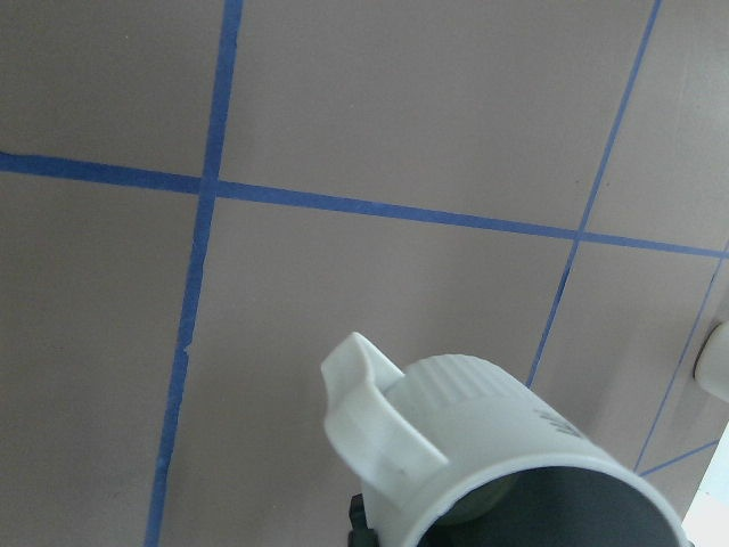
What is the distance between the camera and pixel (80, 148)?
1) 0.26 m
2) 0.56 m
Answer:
1)
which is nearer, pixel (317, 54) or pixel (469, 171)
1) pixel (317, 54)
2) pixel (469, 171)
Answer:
1)
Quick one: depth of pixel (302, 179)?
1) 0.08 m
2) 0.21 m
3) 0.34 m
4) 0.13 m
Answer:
3)
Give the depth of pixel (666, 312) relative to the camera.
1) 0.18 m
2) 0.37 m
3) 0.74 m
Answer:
3)
